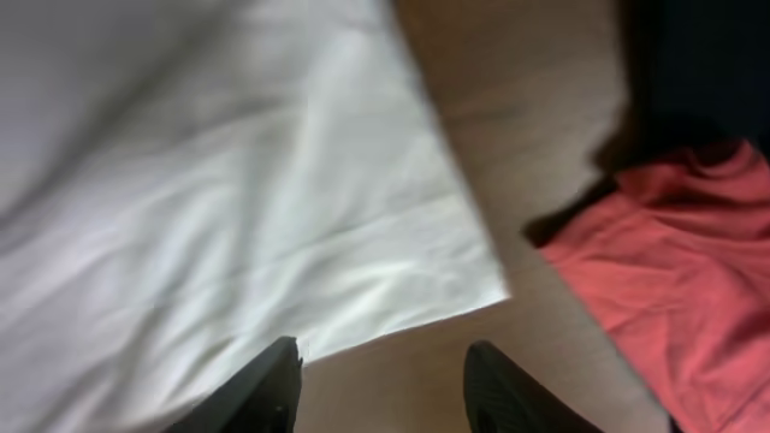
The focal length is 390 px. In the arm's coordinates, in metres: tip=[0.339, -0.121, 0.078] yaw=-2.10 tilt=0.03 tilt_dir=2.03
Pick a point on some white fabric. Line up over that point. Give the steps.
White fabric: pixel (249, 217)
Spot straight below the gripper: (386, 205)
Error right in the image: about -0.063 m
Error up in the image: about -0.007 m
Image right, in the arm's axes = (cos(yaw), sin(yaw)) = (cos(-2.10), sin(-2.10)) = (-0.505, -0.863)
Image up, in the arm's axes = (-sin(yaw), cos(yaw)) = (0.863, -0.505)
Move = error right * image right + error up * image up = -0.063 * (-0.505, -0.863) + (-0.007) * (0.863, -0.505) = (0.026, 0.058) m
New position = tip + move = (0.339, -0.121) + (0.026, 0.058) = (0.365, -0.063) m
Length of the move = sqrt(0.026^2 + 0.058^2) = 0.064 m
Already lined up (within 0.02 m)? 0.064 >= 0.02, so no
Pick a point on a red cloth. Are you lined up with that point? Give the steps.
Red cloth: pixel (658, 256)
Spot straight below the gripper: (386, 205)
Error right in the image: about 0.118 m
Error up in the image: about -0.016 m
Image right, in the arm's axes = (cos(yaw), sin(yaw)) = (cos(-2.10), sin(-2.10)) = (-0.505, -0.863)
Image up, in the arm's axes = (-sin(yaw), cos(yaw)) = (0.863, -0.505)
Move = error right * image right + error up * image up = 0.118 * (-0.505, -0.863) + (-0.016) * (0.863, -0.505) = (-0.073, -0.094) m
New position = tip + move = (0.339, -0.121) + (-0.073, -0.094) = (0.266, -0.215) m
Length of the move = sqrt((-0.073)^2 + (-0.094)^2) = 0.119 m
Lined up (within 0.02 m)? 0.119 >= 0.02, so no
